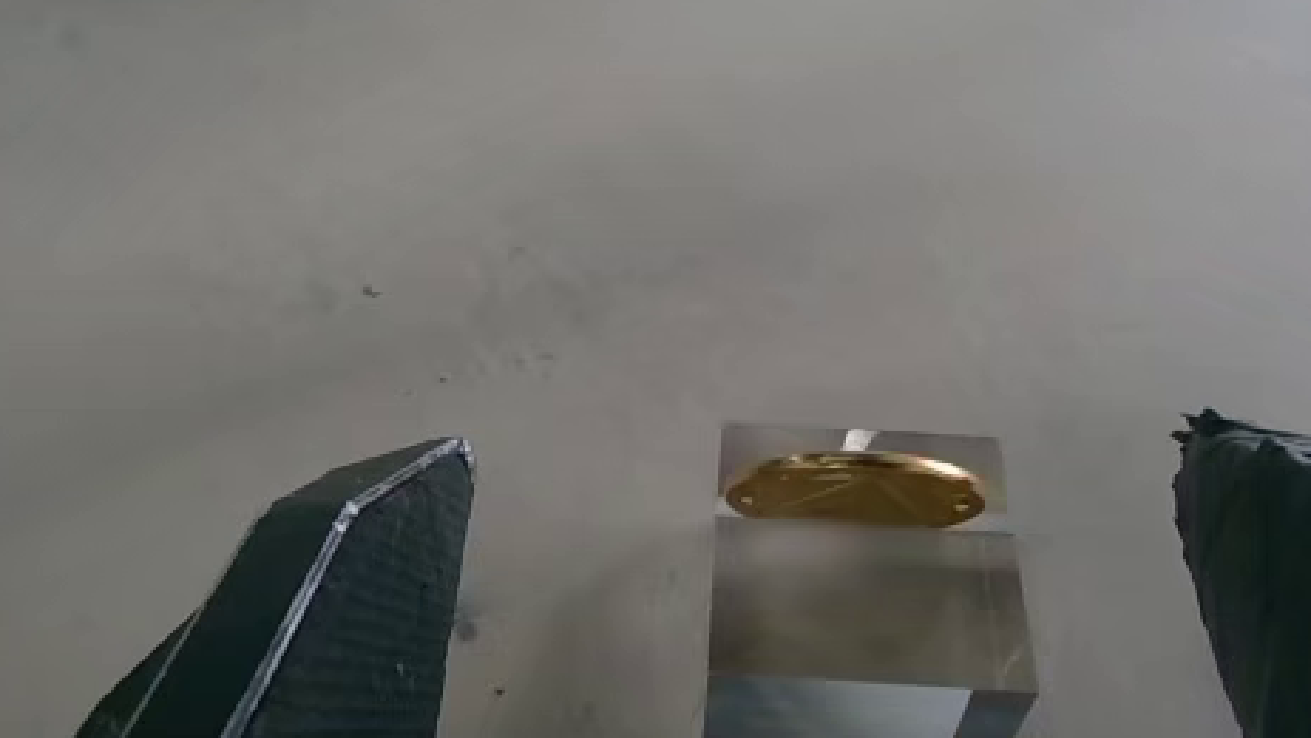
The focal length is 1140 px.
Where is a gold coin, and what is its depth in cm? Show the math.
Location: (864, 489)
Opposite edges: (739, 480), (980, 494)
Apparent span = √((980 − 739)² + (494 − 480)²) = 241 px
Actual span ≈ 2.6 cm
Distance from the camera = focal length × actual span ÷ apparent span = 1140 × 2.6 ÷ 241 = 12.3 cm
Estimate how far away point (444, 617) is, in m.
0.093
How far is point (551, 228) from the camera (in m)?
0.166
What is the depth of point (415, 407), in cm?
14.2
